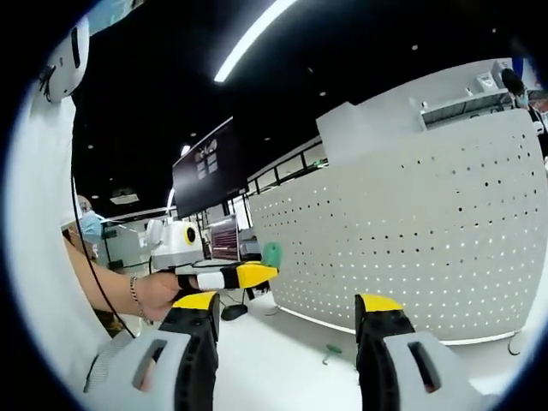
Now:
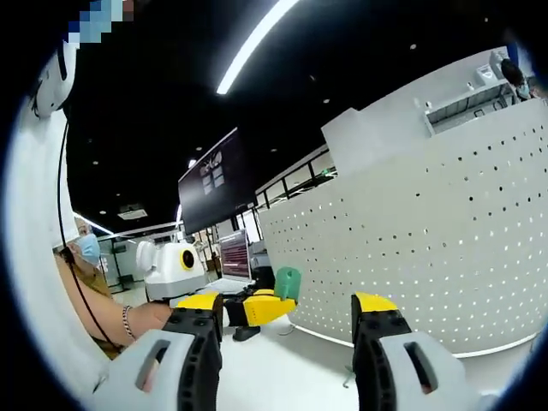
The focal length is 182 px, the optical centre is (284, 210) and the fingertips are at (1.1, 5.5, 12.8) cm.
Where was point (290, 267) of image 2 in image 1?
[274, 243]
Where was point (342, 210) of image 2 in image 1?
[332, 196]
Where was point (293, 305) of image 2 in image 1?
[275, 273]
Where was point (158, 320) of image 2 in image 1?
[166, 288]
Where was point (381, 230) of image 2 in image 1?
[369, 216]
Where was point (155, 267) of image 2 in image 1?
[162, 241]
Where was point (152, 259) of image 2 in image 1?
[160, 234]
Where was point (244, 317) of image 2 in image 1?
[236, 278]
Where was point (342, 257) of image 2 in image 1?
[330, 240]
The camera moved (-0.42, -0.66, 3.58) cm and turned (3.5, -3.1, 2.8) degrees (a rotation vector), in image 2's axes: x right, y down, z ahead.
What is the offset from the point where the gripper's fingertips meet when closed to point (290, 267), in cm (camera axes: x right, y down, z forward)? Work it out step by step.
Same point in image 1: (274, 243)
Lens distortion: too large to triangulate
Estimated depth ≈ 17.3 cm
Right of the camera ≈ 0.5 cm
Down from the camera ≈ 5.6 cm
Offset = (right, down, depth) - fingertips = (0.5, 5.6, 17.3) - (1.1, 5.5, 12.8) = (-0.6, 0.1, 4.5) cm
Between the fingers? no
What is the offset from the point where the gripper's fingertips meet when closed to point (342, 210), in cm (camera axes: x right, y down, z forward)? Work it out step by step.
Same point in image 1: (332, 196)
Lens distortion: small
Corrected for the turn = (332, 196) rotated by (-3.5, 3.1, -2.8) degrees = (342, 204)
Disparity in y = 204 - 210 = -6 px, too small to triangulate
Estimated depth ≈ 30.3 cm
Right of the camera ≈ 10.1 cm
Down from the camera ≈ -0.1 cm
Offset = (right, down, depth) - fingertips = (10.1, -0.1, 30.3) - (1.1, 5.5, 12.8) = (9.0, -5.6, 17.5) cm
Between the fingers? no
